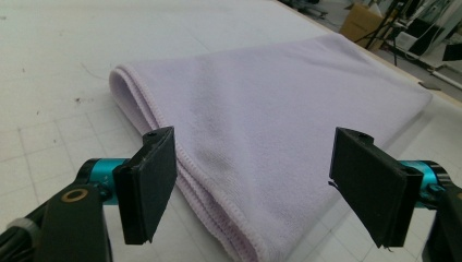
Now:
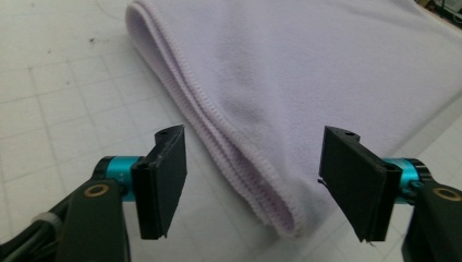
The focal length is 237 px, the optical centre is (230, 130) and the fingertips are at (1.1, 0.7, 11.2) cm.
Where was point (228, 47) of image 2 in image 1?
[200, 101]
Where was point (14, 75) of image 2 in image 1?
[4, 137]
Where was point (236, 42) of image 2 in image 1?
[208, 96]
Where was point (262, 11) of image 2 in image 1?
[231, 65]
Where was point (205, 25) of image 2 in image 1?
[181, 82]
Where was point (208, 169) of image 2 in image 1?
[185, 214]
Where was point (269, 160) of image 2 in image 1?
[235, 203]
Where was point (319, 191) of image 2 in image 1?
[281, 227]
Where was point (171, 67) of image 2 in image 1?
[150, 123]
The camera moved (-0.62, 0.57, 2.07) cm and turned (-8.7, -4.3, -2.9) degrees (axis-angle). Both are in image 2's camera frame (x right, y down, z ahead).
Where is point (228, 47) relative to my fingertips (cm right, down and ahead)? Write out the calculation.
Same point in image 1: (200, 101)
Lens distortion: small
Without the rotation = (200, 101) rotated by (8.7, 4.3, 2.9) degrees = (220, 63)
Disparity in y = 63 - 47 = 16 px
Pixels from centre = 63 - 130 = -67 px
Depth = (focal length * move down - pixels from centre * move ahead) / disparity = (237 * 0.57 - (-67) * 2.07) / 16 = (135.09 - (-138.69)) / 16 = 273.78 / 16 = 17.1 cm
Right of the camera = (x - centre x) * depth / focal length = (228 - 230) * 17.1 / 237 = -0.1 cm
Down from the camera = (y - centre y) * depth / focal length = (47 - 130) * 17.1 / 237 = -6.0 cm
Offset = (right, down, depth) - fingertips = (-0.1, -6.0, 17.1) - (1.1, 0.7, 11.2) = (-1.2, -6.7, 5.9) cm
Between the fingers? no
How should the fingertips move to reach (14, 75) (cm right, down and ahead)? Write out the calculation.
Same point in image 1: (4, 137)
Lens distortion: small
Without the rotation = (4, 137) rotated by (8.7, 4.3, 2.9) degrees = (35, 91)
Disparity in x = 35 - 14 = 21 px
Pixels from centre = 35 - 230 = -195 px
Depth = (focal length * move right - pixels from centre * move ahead) / disparity = (237 * (-0.62) - (-195) * 2.07) / 21 = (-146.94 - (-403.65)) / 21 = 256.71 / 21 = 12.2 cm
Right of the camera = (x - centre x) * depth / focal length = (14 - 230) * 12.2 / 237 = -11.1 cm
Down from the camera = (y - centre y) * depth / focal length = (75 - 130) * 12.2 / 237 = -2.8 cm
Offset = (right, down, depth) - fingertips = (-11.1, -2.8, 12.2) - (1.1, 0.7, 11.2) = (-12.2, -3.5, 1.0) cm
Between the fingers? no
